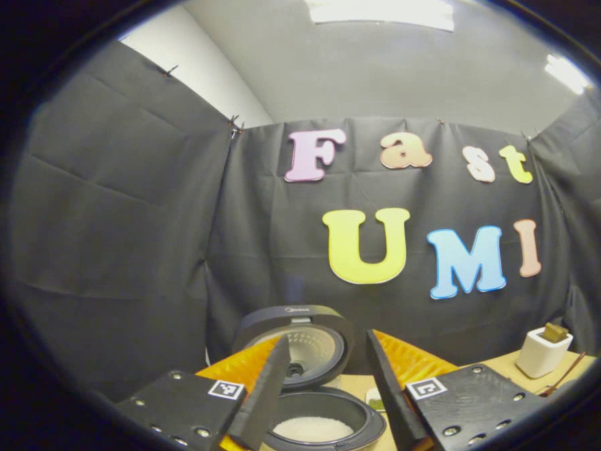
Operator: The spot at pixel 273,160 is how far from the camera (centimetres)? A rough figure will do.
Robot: 106 centimetres.
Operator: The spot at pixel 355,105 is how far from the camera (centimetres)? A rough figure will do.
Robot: 235 centimetres.
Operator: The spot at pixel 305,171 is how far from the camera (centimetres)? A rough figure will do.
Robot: 99 centimetres.
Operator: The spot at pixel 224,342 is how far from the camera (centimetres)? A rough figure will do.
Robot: 79 centimetres.
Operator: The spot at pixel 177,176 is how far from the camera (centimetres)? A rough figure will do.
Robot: 82 centimetres.
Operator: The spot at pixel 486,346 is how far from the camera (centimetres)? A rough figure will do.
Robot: 50 centimetres.
